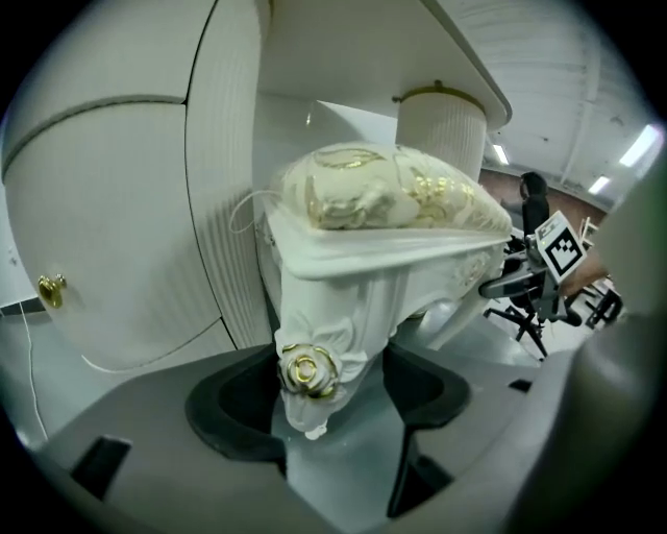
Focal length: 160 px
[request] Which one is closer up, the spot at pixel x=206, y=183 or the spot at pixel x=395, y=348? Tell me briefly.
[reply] The closer one is the spot at pixel x=395, y=348.
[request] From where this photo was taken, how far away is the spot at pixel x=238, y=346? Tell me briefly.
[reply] The depth is 9 inches.
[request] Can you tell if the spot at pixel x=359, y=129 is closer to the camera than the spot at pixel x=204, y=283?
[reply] nope
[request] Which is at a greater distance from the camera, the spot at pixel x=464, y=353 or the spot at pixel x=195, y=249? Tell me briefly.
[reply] I'd go with the spot at pixel x=464, y=353.
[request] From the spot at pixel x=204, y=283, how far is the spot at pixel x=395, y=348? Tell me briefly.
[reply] Roughly 8 inches in a straight line.
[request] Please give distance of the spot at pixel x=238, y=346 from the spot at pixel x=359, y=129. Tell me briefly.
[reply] Best guess: 33 inches.
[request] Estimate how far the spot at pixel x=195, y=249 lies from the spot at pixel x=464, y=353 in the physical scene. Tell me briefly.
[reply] Around 24 inches, point to point.
